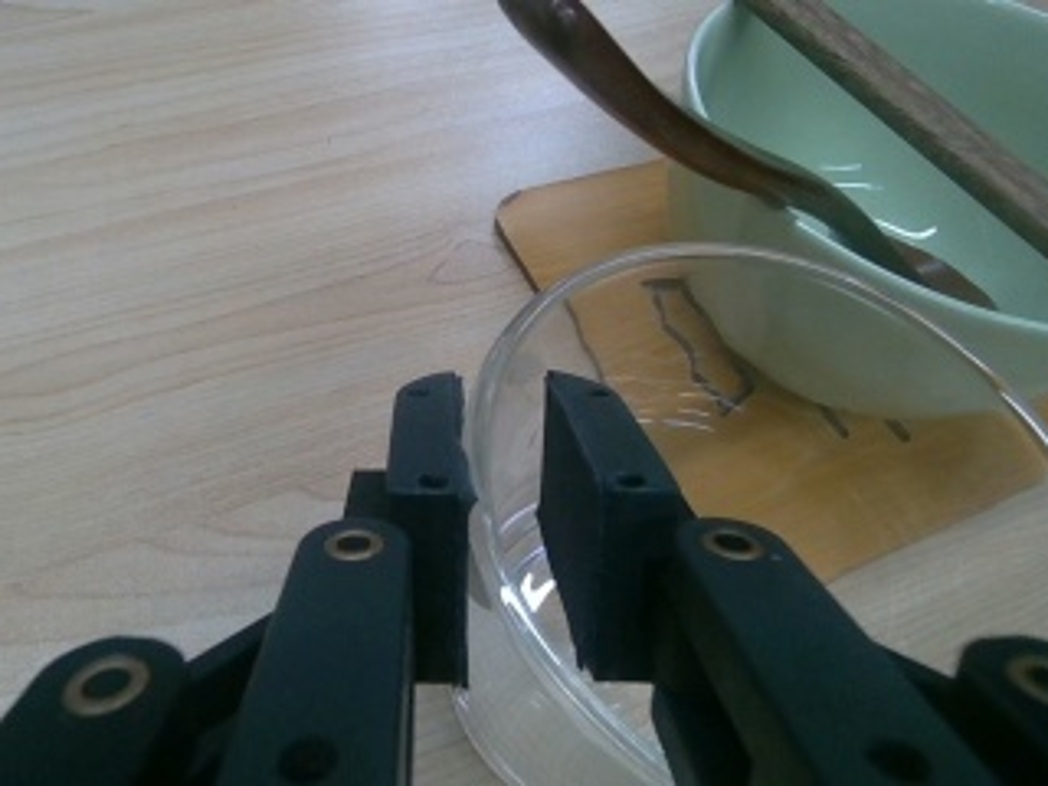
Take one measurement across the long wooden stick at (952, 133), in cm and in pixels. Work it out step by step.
Real span ≈ 1.1 cm
Opposite edges: (930, 161), (965, 118)
Span in pixels = sqrt((965 - 930)^2 + (161 - 118)^2) = 55 px
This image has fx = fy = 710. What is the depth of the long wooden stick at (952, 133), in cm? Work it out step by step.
Depth = focal length * real span / span in pixels = 710 * 1.1 / 55 = 14.2 cm
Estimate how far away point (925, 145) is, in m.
0.141
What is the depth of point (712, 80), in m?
0.174
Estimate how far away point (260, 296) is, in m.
0.198
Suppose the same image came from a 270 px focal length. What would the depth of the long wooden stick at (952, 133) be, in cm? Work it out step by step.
Depth = focal length * real span / span in pixels = 270 * 1.1 / 55 = 5.4 cm
